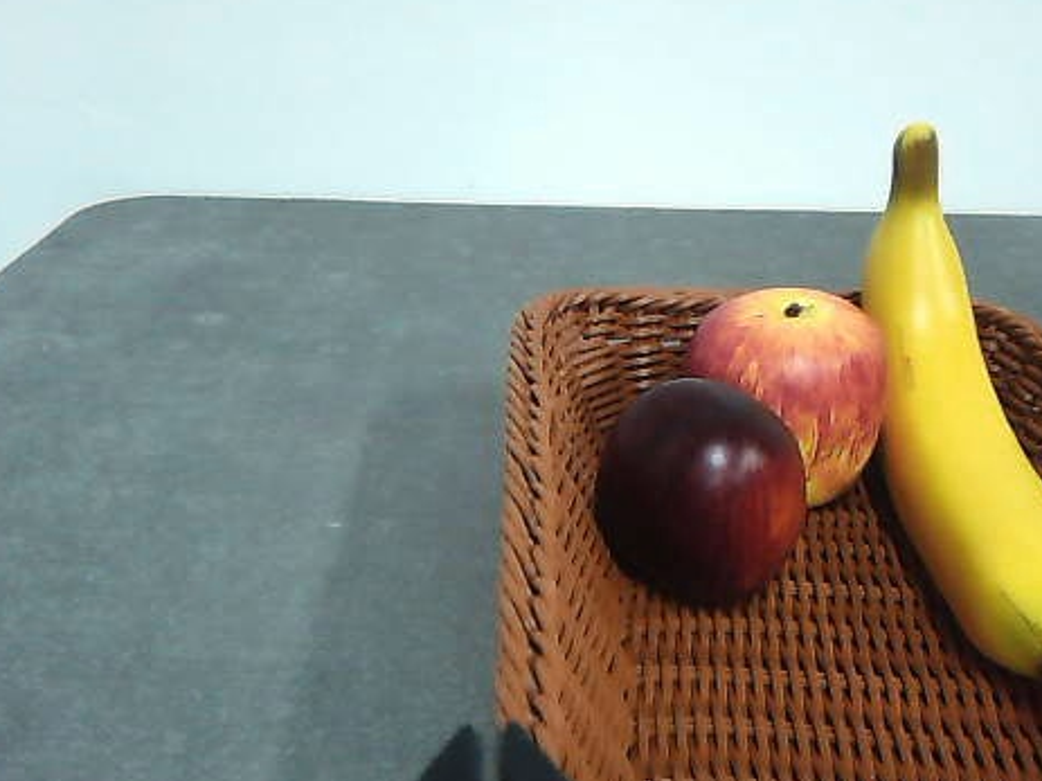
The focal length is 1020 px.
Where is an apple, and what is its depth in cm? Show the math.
Pixel: (802, 349)
Edge pixels: (735, 297), (874, 447)
Size in the image = sqrt((874 - 735)^2 + (447 - 297)^2) = 205 px
True size: about 7.0 cm
Distance from the camera = focal length * true size / size in the image = 1020 * 7.0 / 205 = 34.8 cm
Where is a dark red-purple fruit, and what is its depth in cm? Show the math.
Pixel: (703, 469)
Edge pixels: (653, 587), (748, 395)
Size in the image = sqrt((748 - 653)^2 + (587 - 395)^2) = 214 px
True size: about 6.5 cm
Distance from the camera = focal length * true size / size in the image = 1020 * 6.5 / 214 = 31.0 cm
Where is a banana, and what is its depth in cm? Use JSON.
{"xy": [1011, 566], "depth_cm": 28.3}
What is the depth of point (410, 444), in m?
0.424
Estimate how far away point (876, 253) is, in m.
0.368
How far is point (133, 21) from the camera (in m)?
0.641
